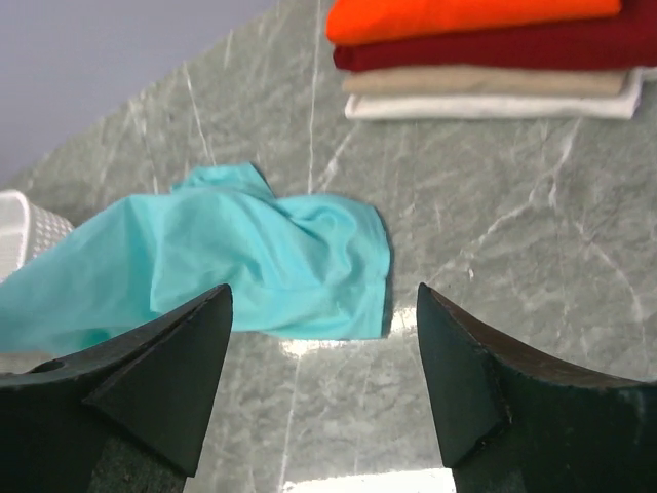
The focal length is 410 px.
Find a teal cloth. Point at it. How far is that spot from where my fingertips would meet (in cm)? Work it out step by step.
Where the fingertips would meet: pixel (321, 294), depth ≈ 14.9 cm
Teal cloth: pixel (304, 261), depth ≈ 39.9 cm
Ahead = object depth − fingertip depth = 39.9 − 14.9 = 25.0 cm
Right of the fingertips ≈ -2.6 cm
Down from the fingertips ≈ -0.2 cm
Distance = √(ahead² + right² + down²) = √(25.0² + (-2.6)² + (-0.2)²) = 25.1 cm
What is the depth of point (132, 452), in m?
0.078
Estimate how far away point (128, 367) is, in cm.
7.8
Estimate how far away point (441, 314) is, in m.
0.112
